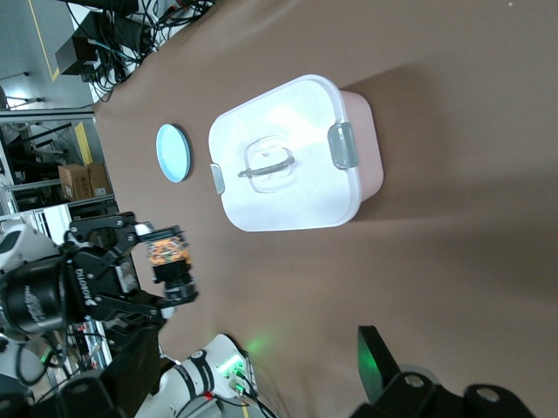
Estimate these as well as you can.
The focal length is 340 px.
For this image, determine the depth of the orange switch @ [167, 252]. Looks like 0.32 m.
For this image, determine the depth of point [545, 391]. Looks like 0.52 m.
For this image, determine the depth of point [521, 32]. Looks like 0.44 m.
For this image, determine the depth of point [259, 336]. Looks like 1.01 m.
For this image, determine the depth of point [198, 322]. Looks like 1.27 m.
For this image, determine the depth of point [531, 174]. Looks like 0.47 m.
is point [233, 272] closer than 0.7 m to the camera no
Where along the depth axis is point [239, 231], counting from the camera? That's 0.96 m.
